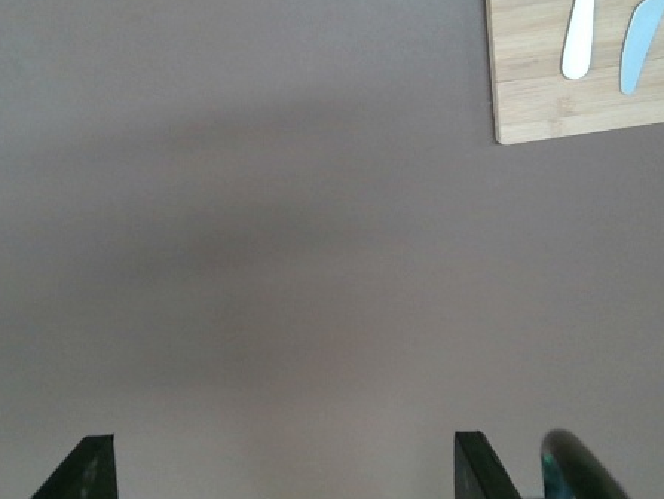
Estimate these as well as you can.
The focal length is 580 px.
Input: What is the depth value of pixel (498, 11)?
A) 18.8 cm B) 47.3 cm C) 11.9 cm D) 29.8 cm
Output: B
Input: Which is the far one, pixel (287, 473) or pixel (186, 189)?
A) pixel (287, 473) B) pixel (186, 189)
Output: A
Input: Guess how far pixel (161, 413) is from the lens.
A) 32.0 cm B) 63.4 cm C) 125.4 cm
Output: B
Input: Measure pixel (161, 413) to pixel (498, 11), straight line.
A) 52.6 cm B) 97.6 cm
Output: A
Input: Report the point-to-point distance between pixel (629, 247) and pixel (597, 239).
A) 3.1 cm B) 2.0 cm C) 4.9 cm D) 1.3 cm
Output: A
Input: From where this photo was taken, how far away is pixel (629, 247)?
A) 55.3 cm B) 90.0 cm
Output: A
